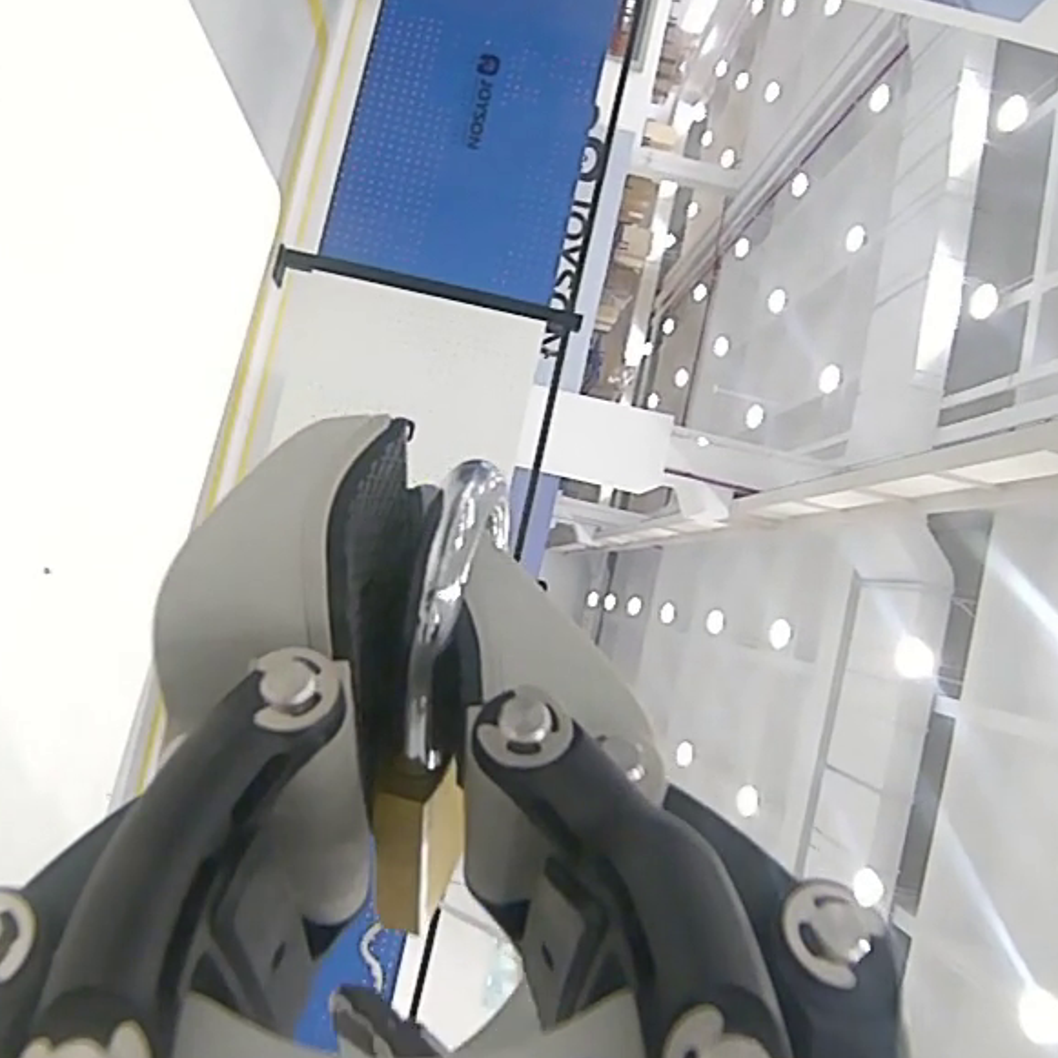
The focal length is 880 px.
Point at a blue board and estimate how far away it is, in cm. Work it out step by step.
Position in the image: (496, 28)
Edges: (363, 77), (589, 130)
Span in pixels = sqrt((589 - 363)^2 + (130 - 77)^2) = 232 px
True span ≈ 92.2 cm
Depth = focal length * true span / span in pixels = 880 * 92.2 / 232 = 349.7 cm
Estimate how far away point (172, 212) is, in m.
0.52
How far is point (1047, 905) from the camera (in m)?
6.36
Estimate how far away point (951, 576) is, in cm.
738.4
